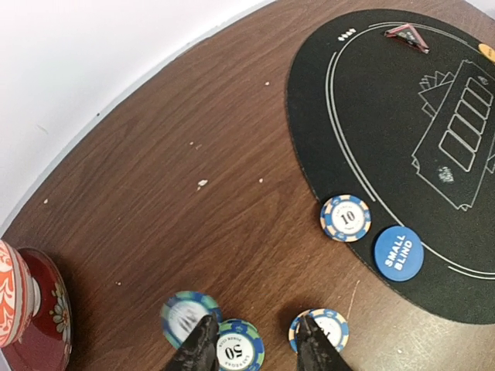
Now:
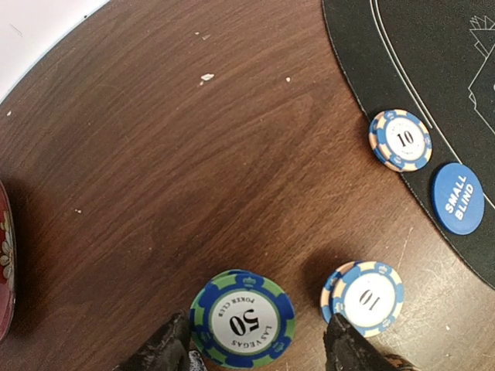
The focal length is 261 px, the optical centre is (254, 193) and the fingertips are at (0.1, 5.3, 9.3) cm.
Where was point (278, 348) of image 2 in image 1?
[252, 369]
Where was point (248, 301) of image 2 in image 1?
[237, 339]
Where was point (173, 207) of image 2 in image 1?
[188, 280]
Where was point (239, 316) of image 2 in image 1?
[231, 348]
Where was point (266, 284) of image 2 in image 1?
[249, 330]
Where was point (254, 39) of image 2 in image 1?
[234, 147]
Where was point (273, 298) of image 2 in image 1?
[251, 340]
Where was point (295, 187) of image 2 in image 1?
[269, 261]
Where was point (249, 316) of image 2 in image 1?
[237, 348]
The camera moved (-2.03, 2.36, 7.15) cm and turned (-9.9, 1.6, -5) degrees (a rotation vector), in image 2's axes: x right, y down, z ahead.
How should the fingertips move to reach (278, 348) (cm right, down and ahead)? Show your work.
Same point in image 1: (252, 369)
Lens distortion: too large to triangulate
Depth ≈ 8.4 cm
Right of the camera ≈ 0.9 cm
Down from the camera ≈ 5.7 cm
Offset = (right, down, depth) - fingertips = (0.9, 5.7, 8.4) - (0.1, 5.3, 9.3) = (0.8, 0.4, -0.9) cm
Between the fingers? yes
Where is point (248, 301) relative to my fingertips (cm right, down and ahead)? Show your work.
Same point in image 1: (237, 339)
Lens distortion: too large to triangulate
Depth ≈ 8.9 cm
Right of the camera ≈ -0.2 cm
Down from the camera ≈ 3.9 cm
Offset = (right, down, depth) - fingertips = (-0.2, 3.9, 8.9) - (0.1, 5.3, 9.3) = (-0.3, -1.4, -0.4) cm
Between the fingers? maybe
